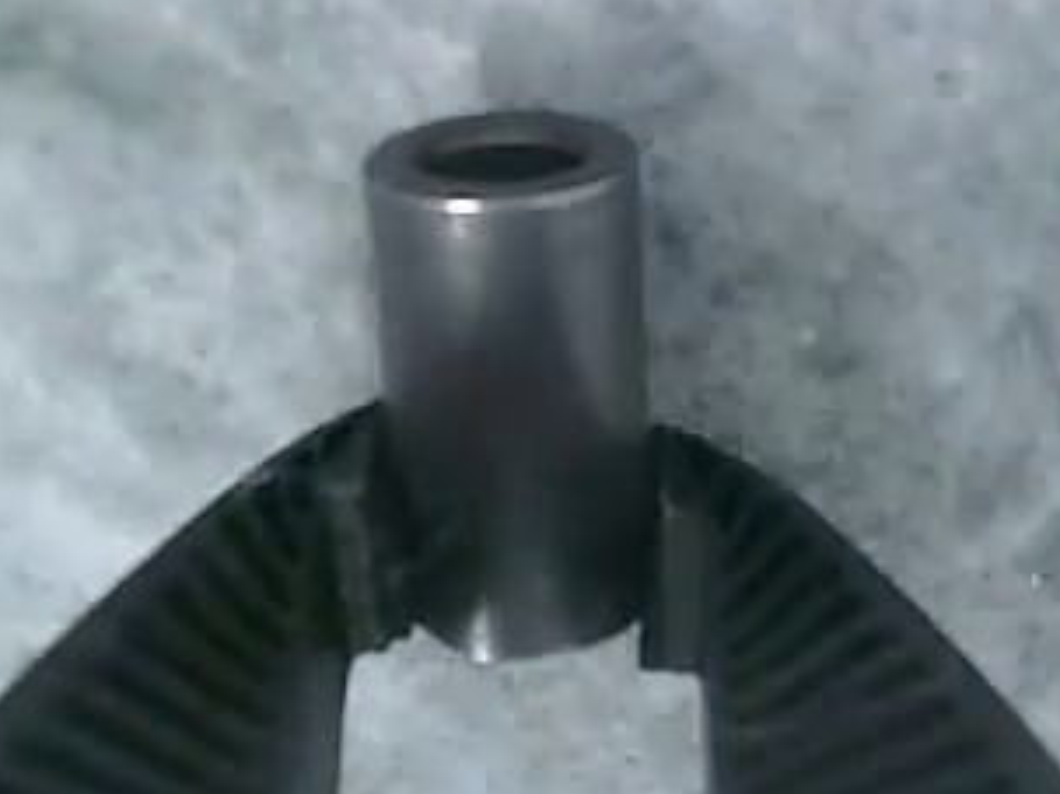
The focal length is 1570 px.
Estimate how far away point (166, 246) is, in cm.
11.7
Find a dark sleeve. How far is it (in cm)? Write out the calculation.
Pixel: (505, 299)
Edges: (497, 114), (536, 654)
Apparent size = √((536 - 497)² + (654 - 114)²) = 541 px
Actual size ≈ 3.8 cm
Distance from the camera = focal length · actual size / apparent size = 1570 · 3.8 / 541 = 11.0 cm
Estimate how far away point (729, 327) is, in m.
0.122
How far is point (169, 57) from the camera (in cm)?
11.3
